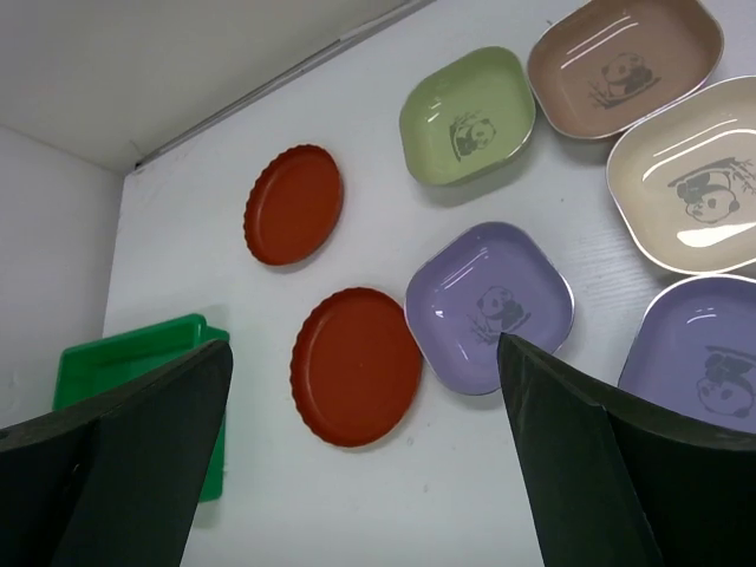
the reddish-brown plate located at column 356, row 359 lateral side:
left
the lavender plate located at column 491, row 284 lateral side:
right
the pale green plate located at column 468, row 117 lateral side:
right
